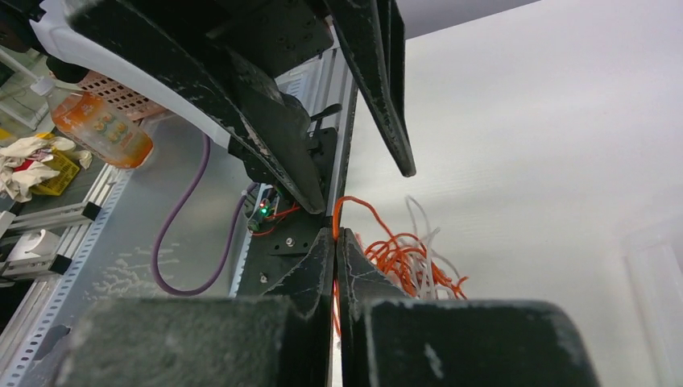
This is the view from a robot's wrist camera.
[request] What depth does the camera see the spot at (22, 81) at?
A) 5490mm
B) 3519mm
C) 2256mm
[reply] B) 3519mm
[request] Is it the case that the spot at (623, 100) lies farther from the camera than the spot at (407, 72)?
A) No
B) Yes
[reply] A) No
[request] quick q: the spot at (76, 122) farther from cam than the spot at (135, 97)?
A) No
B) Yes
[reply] A) No
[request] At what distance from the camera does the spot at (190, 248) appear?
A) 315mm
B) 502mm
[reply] B) 502mm
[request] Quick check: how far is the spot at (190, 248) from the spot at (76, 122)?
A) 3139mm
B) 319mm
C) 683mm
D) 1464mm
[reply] B) 319mm
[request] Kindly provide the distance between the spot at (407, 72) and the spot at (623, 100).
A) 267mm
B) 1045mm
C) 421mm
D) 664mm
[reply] A) 267mm
